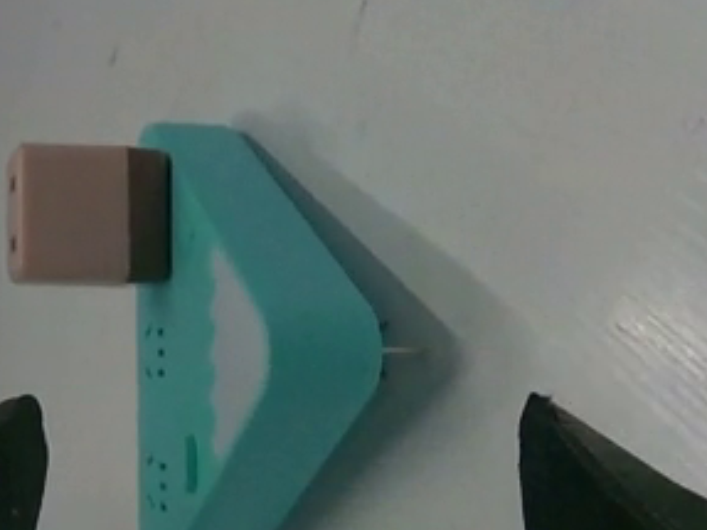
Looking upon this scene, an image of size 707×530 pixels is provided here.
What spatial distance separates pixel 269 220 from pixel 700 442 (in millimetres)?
128

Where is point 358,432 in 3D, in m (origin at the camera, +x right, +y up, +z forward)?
(0.001, -0.048, 0.275)

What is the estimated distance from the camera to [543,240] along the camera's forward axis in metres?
0.226

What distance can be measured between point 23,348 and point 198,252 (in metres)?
0.257

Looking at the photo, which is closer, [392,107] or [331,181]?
[392,107]

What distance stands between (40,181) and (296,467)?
0.107 meters

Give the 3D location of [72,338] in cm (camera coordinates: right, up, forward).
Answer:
(-12.9, -3.4, 43.7)

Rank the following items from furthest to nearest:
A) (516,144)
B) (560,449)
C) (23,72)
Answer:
1. (23,72)
2. (516,144)
3. (560,449)

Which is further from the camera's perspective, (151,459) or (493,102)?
(151,459)

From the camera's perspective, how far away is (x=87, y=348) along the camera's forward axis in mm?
423

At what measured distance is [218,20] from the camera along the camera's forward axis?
34.5 cm

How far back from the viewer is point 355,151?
0.281 metres

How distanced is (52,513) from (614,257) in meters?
0.332

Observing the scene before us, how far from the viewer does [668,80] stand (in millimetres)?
202

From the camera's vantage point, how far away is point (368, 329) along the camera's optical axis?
9.28 inches

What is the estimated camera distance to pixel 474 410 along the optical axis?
240 millimetres

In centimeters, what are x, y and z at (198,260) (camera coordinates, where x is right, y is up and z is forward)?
(-4.3, 0.1, 26.6)

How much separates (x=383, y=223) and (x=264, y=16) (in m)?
0.095

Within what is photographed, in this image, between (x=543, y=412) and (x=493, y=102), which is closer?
(x=543, y=412)

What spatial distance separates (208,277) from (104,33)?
8.11 inches

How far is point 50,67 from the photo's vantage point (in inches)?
18.55

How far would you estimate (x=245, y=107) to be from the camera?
0.329 meters

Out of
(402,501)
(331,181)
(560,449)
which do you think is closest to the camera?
(560,449)
